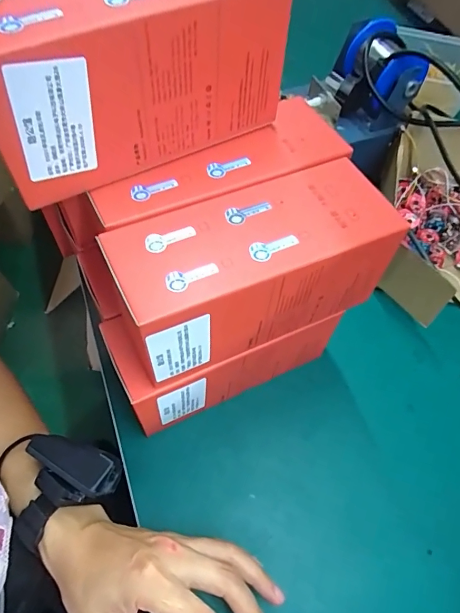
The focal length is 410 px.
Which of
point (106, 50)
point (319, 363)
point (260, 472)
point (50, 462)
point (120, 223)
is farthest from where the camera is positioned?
point (319, 363)

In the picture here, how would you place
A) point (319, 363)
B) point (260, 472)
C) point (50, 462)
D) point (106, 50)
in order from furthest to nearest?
point (319, 363)
point (260, 472)
point (50, 462)
point (106, 50)

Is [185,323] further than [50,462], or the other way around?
[50,462]

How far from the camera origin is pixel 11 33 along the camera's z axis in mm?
206

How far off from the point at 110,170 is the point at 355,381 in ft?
0.934

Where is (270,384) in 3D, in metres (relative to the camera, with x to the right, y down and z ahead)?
(0.038, 0.076, 0.385)

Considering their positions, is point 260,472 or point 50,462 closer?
point 50,462

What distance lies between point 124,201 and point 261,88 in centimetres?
12.1

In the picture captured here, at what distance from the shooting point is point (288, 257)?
9.99 inches

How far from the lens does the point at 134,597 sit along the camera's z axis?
0.226 m

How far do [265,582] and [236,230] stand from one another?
23.9 cm

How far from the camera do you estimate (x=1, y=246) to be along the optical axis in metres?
1.312

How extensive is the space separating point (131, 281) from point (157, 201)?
0.220 feet

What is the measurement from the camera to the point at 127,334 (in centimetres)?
31.2

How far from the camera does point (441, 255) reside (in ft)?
1.528

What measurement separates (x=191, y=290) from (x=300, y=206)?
0.329 feet

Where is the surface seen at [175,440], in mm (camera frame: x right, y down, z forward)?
(-49, 120, 351)

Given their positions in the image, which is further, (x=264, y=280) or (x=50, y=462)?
(x=50, y=462)

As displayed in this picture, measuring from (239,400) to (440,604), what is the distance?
22.6 centimetres

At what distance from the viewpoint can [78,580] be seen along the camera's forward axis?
246mm

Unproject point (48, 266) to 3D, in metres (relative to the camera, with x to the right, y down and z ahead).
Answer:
(-0.656, -0.139, 1.478)

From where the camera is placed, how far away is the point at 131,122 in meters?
0.259

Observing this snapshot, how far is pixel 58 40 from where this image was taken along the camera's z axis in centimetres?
20.9
